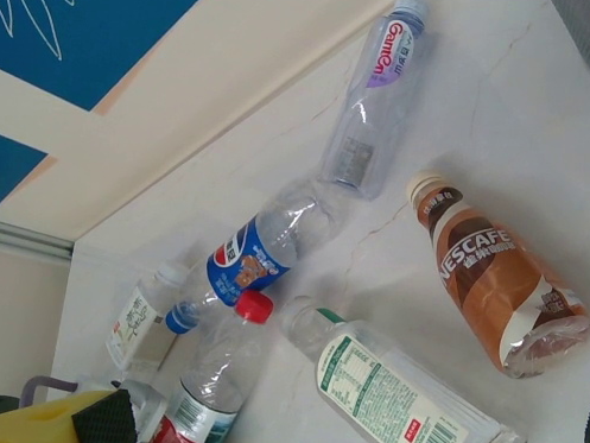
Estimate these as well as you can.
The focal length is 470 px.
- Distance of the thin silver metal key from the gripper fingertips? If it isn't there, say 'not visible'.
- not visible
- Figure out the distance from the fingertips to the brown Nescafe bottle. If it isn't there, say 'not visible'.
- Around 18.4 centimeters.
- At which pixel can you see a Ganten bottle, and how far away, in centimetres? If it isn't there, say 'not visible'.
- (374,94), 38.3 centimeters
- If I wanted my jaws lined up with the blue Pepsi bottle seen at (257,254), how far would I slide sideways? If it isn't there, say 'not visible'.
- Left 9.1 centimeters.
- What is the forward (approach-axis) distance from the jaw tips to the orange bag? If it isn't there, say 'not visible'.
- not visible
